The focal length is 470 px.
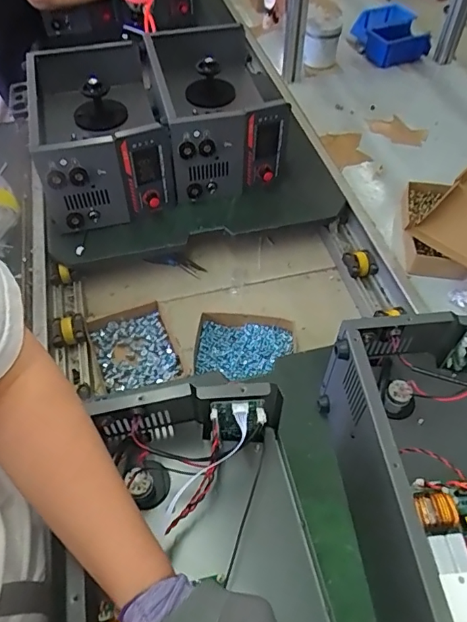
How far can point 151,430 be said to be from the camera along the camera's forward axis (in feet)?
1.868

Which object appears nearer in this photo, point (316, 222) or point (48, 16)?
point (316, 222)

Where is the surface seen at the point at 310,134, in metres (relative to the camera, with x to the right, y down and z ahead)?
(0.174, -0.398, 1.064)

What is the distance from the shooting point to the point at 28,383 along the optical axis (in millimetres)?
368

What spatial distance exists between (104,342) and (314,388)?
0.379 m

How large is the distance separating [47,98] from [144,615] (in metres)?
0.964

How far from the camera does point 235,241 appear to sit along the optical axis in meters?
0.962

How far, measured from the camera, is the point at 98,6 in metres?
1.251

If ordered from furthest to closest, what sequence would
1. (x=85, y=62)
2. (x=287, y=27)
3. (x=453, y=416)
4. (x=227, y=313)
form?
(x=287, y=27), (x=85, y=62), (x=227, y=313), (x=453, y=416)

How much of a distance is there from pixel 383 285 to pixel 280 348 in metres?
0.233

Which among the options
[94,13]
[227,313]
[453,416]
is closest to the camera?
[453,416]

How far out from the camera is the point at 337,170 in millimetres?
1001

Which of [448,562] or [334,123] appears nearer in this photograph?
[448,562]

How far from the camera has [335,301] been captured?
0.895m

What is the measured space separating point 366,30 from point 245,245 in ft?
2.355

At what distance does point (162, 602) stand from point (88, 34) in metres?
1.406

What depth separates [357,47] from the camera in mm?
1254

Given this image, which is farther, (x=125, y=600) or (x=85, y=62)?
(x=85, y=62)

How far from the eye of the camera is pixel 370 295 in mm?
893

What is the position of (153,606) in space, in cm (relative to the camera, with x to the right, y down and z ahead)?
(-5.6, 20.9, 33.4)

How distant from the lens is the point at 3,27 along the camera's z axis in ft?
4.236

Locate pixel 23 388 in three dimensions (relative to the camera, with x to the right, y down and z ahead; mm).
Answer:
(-162, 60, 365)

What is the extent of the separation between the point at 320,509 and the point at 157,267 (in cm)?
55.4
